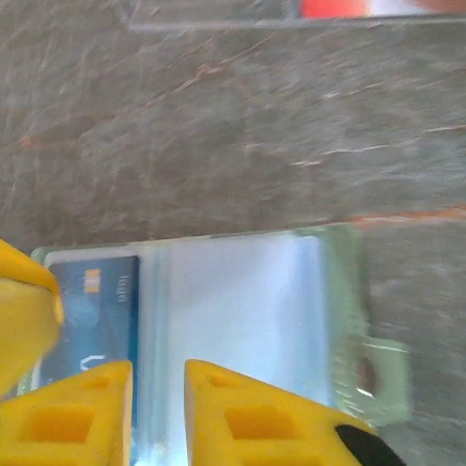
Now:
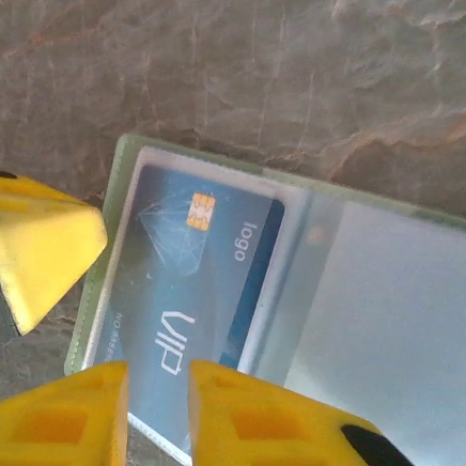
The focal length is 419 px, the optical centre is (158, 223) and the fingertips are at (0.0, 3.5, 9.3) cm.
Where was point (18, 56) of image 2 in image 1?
[9, 153]
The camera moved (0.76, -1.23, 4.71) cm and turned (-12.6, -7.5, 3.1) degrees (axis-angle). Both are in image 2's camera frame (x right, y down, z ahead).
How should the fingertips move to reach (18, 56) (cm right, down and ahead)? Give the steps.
Match in image 1: (9, 153)
Lens distortion: small
Corrected for the turn = (9, 153) rotated by (12.6, 7.5, -3.1) degrees = (55, 65)
Disparity in x = 55 - 18 = 37 px
Pixels from centre = 55 - 158 = -103 px
Depth = (focal length · move right - pixels from centre · move ahead) / disparity = (419 · 0.76 - (-103) · 4.71) / 37 = (318.44 - (-485.13)) / 37 = 803.57 / 37 = 21.7 cm
Right of the camera = (x - centre x) · depth / focal length = (18 - 158) · 21.7 / 419 = -7.3 cm
Down from the camera = (y - centre y) · depth / focal length = (56 - 223) · 21.7 / 419 = -8.6 cm
From the fingertips = (right, down, depth) - fingertips = (-7.3, -8.6, 21.7) - (0.0, 3.5, 9.3) = (-7.3, -12.1, 12.4) cm
Between the fingers? no
